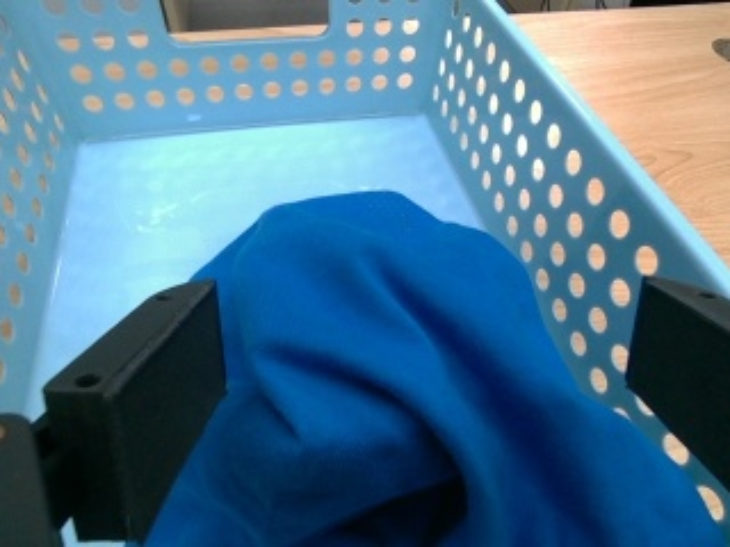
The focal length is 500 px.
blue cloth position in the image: (404, 377)
